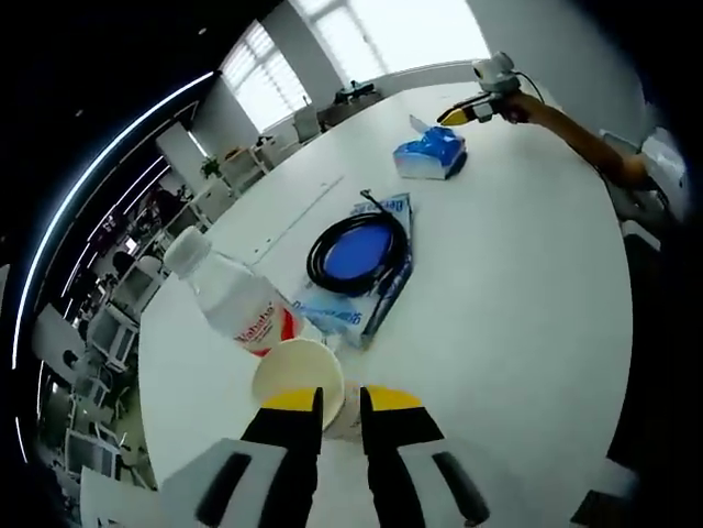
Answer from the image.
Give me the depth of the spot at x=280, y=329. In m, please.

Its depth is about 0.176 m.

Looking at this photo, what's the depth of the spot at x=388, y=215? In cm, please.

Around 31.5 cm.

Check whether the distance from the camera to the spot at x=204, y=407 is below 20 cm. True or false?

false

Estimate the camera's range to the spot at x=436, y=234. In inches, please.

I'd say 11.4 in.

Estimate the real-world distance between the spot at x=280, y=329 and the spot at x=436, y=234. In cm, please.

~22.6 cm

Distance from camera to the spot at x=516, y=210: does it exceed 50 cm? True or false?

false

